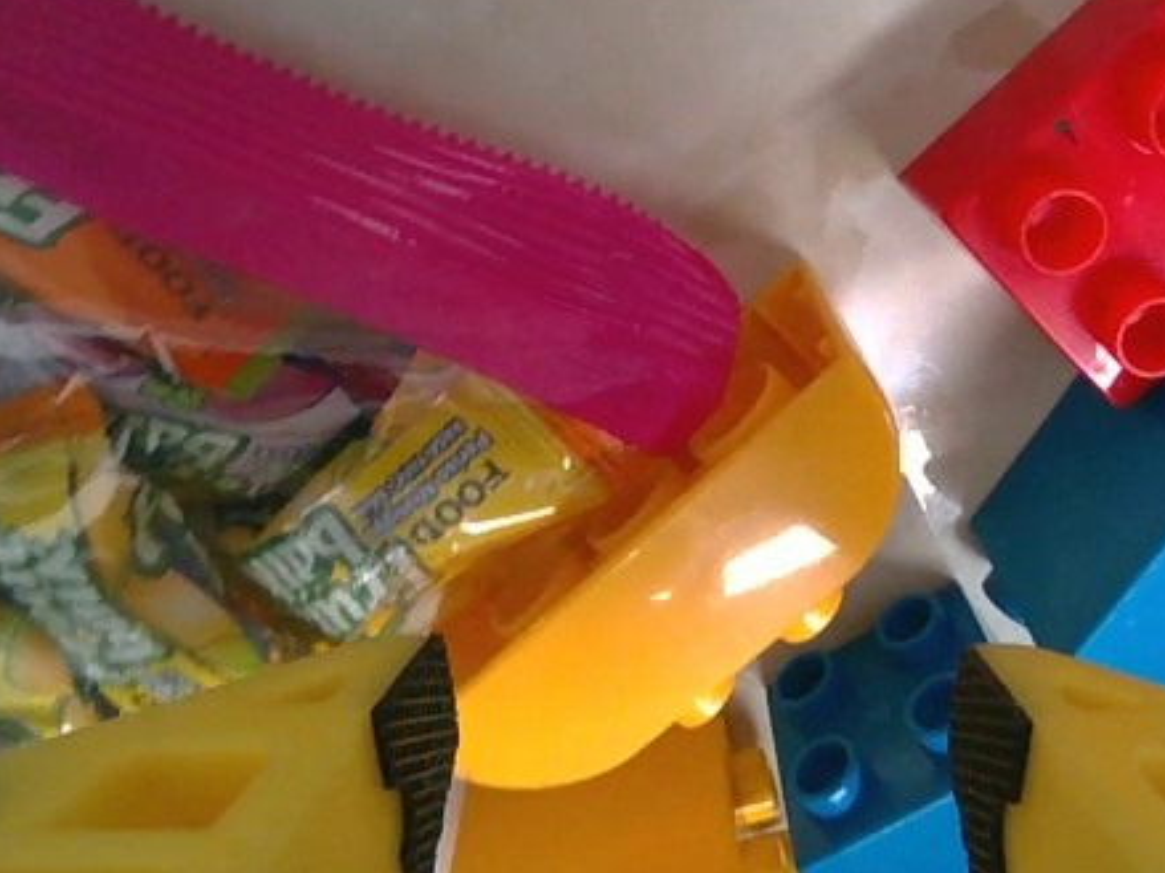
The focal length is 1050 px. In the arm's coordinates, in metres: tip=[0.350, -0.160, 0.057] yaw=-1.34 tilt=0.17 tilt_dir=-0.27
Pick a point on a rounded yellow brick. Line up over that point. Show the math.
Rounded yellow brick: pixel (691, 595)
Spot straight below the gripper: (695, 611)
Error right in the picture ≈ -0.001 m
Error up in the picture ≈ 0.002 m
Picture right, in the arm's axes = (cos(yaw), sin(yaw)) = (cos(-1.34), sin(-1.34)) = (0.229, -0.973)
Picture up, in the arm's axes = (-sin(yaw), cos(yaw)) = (0.973, 0.229)
Move = error right × picture right + error up × picture up = -0.001 × (0.229, -0.973) + 0.002 × (0.973, 0.229) = (0.002, 0.001) m
New position = tip + move = (0.350, -0.160) + (0.002, 0.001) = (0.352, -0.159) m
Length of the move = √(0.002² + 0.001²) = 0.002 m
Lined up to begin with (within 0.02 m)? 0.002 < 0.02, so yes
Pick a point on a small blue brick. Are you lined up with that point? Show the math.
Small blue brick: pixel (861, 741)
Spot straight below the gripper: (695, 611)
Error right in the picture ≈ 0.022 m
Error up in the picture ≈ -0.028 m
Picture right, in the arm's axes = (cos(yaw), sin(yaw)) = (cos(-1.34), sin(-1.34)) = (0.229, -0.973)
Picture up, in the arm's axes = (-sin(yaw), cos(yaw)) = (0.973, 0.229)
Move = error right × picture right + error up × picture up = 0.022 × (0.229, -0.973) + (-0.028) × (0.973, 0.229) = (-0.022, -0.028) m
New position = tip + move = (0.350, -0.160) + (-0.022, -0.028) = (0.328, -0.188) m
Length of the move = √((-0.022)² + (-0.028)²) = 0.036 m
Lined up (within 0.02 m)? 0.036 ≥ 0.02, so no
